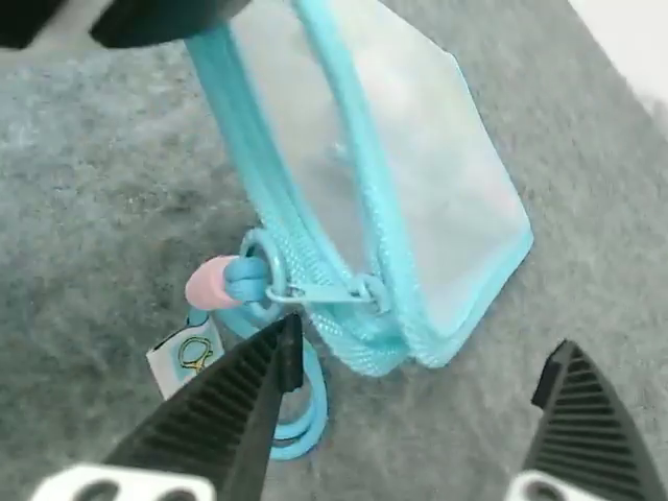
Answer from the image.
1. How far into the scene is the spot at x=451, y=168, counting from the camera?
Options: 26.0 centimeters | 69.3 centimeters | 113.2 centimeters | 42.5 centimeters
26.0 centimeters
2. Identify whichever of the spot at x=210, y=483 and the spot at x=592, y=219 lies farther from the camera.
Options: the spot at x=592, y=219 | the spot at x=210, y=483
the spot at x=592, y=219
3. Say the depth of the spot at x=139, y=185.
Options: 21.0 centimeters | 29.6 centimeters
21.0 centimeters
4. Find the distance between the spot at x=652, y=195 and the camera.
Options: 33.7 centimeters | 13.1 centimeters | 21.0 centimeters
33.7 centimeters
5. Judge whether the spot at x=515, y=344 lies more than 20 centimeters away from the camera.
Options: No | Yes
Yes
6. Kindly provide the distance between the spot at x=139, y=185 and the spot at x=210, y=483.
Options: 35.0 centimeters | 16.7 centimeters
16.7 centimeters
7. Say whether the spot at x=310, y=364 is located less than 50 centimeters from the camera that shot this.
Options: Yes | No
Yes
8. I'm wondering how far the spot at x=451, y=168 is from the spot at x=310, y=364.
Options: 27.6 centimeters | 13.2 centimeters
13.2 centimeters
